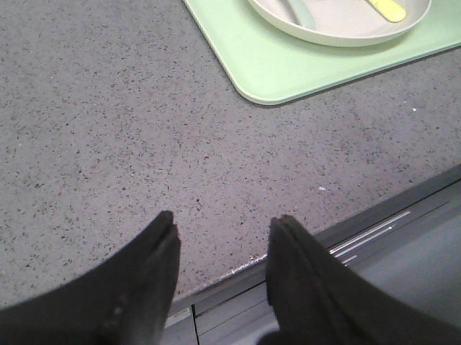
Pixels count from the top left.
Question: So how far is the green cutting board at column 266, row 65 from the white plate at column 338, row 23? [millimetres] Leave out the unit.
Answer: 109

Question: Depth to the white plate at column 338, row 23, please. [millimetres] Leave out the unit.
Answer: 402

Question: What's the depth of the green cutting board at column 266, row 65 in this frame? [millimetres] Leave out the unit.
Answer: 364

